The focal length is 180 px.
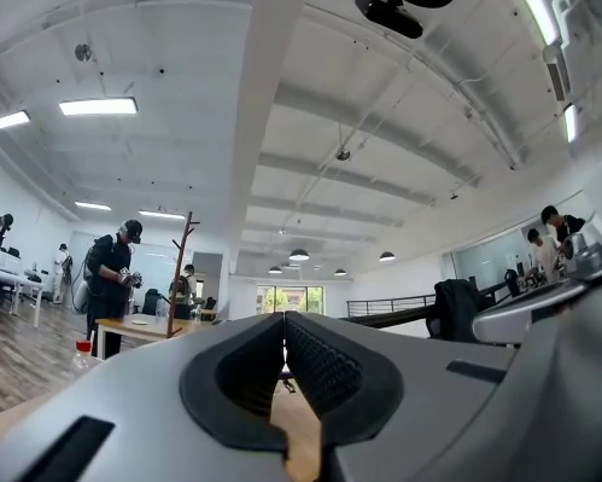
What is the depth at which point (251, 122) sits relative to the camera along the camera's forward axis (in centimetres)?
101.9

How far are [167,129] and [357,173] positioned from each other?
422.4cm

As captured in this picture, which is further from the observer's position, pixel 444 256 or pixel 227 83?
pixel 444 256

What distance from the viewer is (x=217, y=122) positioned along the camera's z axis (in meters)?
2.57

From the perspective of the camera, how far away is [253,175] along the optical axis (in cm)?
157.2

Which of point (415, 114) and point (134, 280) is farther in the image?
point (415, 114)

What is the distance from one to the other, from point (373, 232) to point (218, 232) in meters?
5.89

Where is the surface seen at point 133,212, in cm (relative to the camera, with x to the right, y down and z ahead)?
(-531.8, -83.7, 439.2)

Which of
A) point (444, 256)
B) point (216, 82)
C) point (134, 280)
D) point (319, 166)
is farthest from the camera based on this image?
point (444, 256)

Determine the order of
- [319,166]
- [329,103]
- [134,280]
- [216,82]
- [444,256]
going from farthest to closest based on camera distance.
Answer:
[444,256] > [319,166] > [329,103] > [216,82] > [134,280]

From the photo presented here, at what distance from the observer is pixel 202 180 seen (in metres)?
4.06

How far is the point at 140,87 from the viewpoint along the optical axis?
62.27 inches

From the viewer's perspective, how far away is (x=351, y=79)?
6.418 ft

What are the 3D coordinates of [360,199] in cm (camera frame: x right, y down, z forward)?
(177.5, -120.3, 526.6)

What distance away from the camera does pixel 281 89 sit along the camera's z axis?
83.13 inches

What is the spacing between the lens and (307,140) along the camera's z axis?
10.513ft

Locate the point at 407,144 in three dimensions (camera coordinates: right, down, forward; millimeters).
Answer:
(2069, -1795, 2989)

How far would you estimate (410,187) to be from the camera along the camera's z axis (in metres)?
4.74

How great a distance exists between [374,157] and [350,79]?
1.95 metres

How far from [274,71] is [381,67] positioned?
2135mm

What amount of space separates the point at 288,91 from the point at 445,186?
16.806 feet

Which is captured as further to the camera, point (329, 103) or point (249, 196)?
point (329, 103)

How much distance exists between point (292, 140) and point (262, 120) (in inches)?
97.35
